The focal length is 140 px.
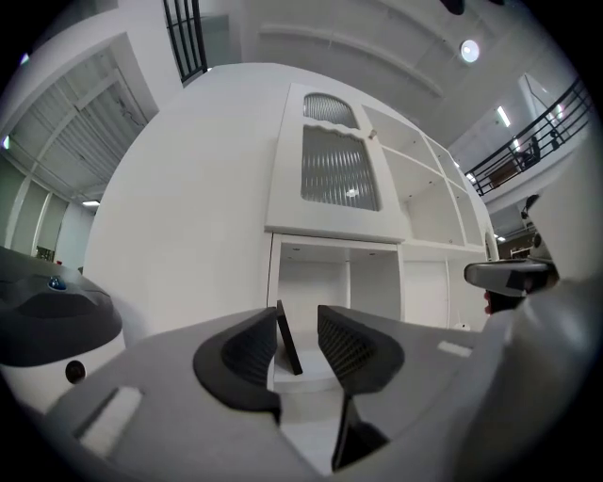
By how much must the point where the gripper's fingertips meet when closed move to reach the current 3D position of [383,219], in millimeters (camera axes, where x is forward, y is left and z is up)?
(161, -169, 93)

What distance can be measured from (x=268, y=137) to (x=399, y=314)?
2.753 feet

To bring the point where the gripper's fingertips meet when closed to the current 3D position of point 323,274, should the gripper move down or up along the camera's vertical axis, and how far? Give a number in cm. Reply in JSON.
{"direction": "down", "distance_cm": 7.0}

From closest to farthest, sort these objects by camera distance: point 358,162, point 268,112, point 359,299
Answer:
point 358,162, point 359,299, point 268,112

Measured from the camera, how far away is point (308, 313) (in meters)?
0.437

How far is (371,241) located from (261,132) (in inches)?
28.99

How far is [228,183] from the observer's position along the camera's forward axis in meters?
0.508

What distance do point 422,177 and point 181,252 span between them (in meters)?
0.978

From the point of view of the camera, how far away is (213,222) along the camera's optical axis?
1.501 feet

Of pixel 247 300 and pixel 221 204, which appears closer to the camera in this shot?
pixel 247 300

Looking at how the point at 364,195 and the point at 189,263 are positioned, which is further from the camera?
the point at 189,263

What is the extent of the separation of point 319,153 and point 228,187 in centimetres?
38.3

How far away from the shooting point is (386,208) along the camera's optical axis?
0.280 meters

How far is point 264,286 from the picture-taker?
218mm

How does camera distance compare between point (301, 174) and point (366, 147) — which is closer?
point (301, 174)

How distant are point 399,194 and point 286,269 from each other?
0.625 m

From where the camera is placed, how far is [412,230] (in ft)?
1.958

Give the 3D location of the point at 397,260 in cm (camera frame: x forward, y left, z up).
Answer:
(27.3, -21.3, -4.7)

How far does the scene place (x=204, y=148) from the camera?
1.777 feet

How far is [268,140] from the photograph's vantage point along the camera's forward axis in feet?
1.973

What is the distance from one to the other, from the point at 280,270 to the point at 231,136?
690mm

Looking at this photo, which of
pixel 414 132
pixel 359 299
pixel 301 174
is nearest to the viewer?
pixel 301 174

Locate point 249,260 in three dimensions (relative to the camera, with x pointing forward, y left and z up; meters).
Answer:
(0.444, 0.165, -0.070)

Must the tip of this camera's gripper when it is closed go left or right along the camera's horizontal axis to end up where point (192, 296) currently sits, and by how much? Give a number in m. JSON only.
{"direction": "left", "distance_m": 0.361}

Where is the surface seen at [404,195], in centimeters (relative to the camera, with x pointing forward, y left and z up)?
(59.0, -51.7, 21.5)

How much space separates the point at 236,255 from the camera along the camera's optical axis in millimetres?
442

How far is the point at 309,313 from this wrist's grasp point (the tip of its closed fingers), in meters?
0.382
